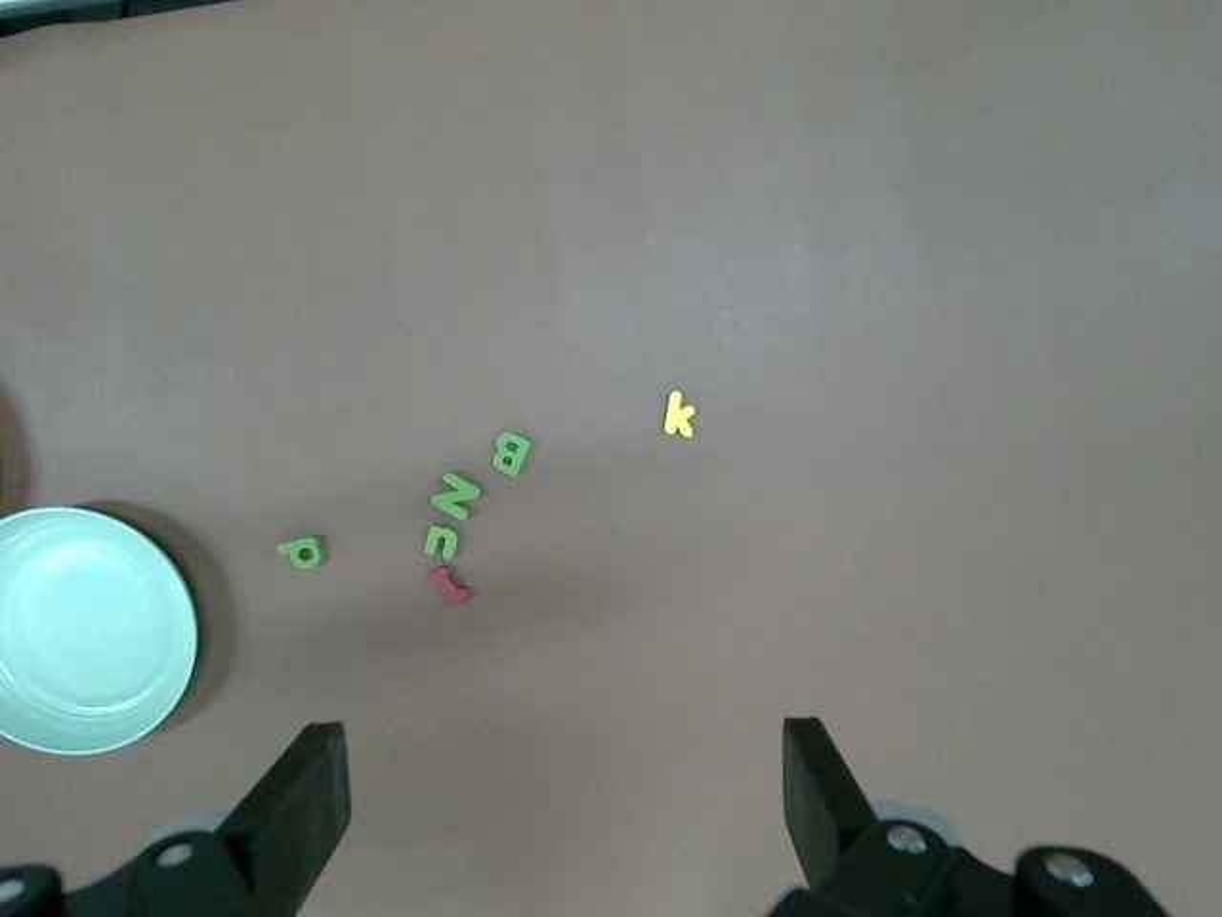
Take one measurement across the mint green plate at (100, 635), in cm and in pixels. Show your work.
True size ≈ 19.0 cm
Opposite edges: (99, 514), (99, 751)
Size in the image = 751 − 514 = 237 px
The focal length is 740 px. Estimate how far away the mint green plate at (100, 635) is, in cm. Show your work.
Depth = focal length × true size / size in the image = 740 × 19.0 / 237 = 59.3 cm
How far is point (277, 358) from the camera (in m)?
0.58
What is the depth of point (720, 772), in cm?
62.0
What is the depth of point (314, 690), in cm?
60.6
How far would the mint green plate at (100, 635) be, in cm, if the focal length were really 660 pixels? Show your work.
Depth = focal length × true size / size in the image = 660 × 19.0 / 237 = 52.9 cm
